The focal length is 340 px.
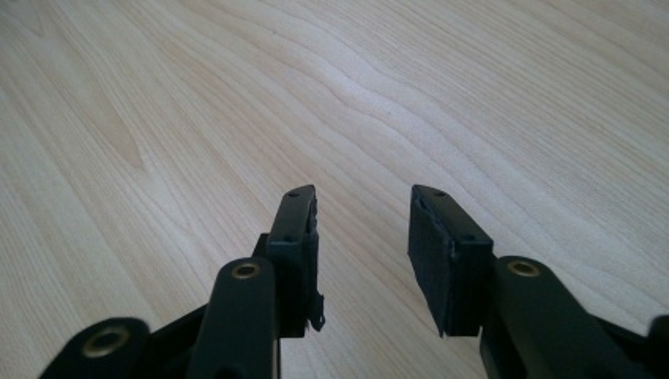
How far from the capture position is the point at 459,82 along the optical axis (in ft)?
0.598

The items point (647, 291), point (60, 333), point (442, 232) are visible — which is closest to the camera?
point (442, 232)

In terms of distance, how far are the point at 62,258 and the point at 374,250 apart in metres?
0.169

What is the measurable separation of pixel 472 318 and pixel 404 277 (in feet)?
0.281

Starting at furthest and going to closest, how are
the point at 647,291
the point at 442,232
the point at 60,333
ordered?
the point at 60,333
the point at 647,291
the point at 442,232

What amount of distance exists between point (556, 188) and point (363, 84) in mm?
109

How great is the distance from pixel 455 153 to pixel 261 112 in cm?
10.8

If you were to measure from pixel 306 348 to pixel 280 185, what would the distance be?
0.079m

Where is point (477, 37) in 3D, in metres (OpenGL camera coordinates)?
(0.079, 0.084, -0.189)

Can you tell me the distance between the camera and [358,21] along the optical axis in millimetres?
205

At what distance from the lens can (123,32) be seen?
0.230m

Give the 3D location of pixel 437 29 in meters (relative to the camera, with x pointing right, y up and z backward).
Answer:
(0.059, 0.091, -0.195)

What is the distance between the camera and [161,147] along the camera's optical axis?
19.7 centimetres

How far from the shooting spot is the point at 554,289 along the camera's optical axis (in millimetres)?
61

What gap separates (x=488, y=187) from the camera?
0.538 feet

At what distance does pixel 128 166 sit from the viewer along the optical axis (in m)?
0.197

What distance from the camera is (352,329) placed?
0.504 feet

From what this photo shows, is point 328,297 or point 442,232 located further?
point 328,297

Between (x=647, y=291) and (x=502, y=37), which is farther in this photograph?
(x=502, y=37)

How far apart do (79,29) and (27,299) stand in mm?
179

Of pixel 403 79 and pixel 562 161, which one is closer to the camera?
pixel 562 161

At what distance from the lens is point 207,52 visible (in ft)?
0.701

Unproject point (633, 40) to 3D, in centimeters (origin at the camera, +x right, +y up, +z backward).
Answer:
(15.3, 7.6, -17.5)
